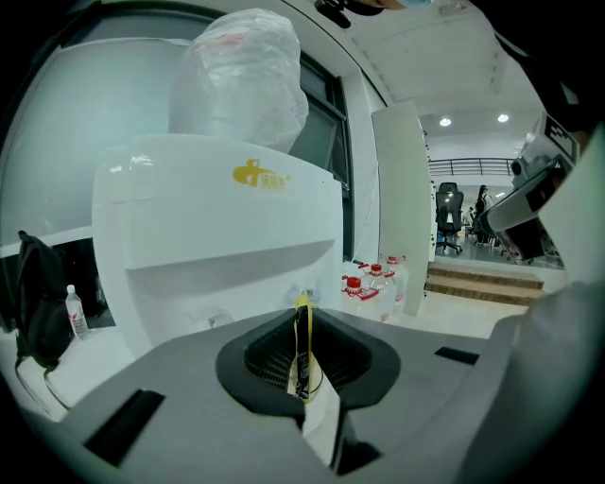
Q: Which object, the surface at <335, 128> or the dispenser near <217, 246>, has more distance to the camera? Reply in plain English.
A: The farther one is the surface at <335, 128>.
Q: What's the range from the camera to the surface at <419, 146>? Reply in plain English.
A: About 87 centimeters.
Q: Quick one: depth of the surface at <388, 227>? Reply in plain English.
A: Approximately 118 centimeters.
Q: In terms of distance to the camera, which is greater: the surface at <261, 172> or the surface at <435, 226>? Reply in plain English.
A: It would be the surface at <435, 226>.
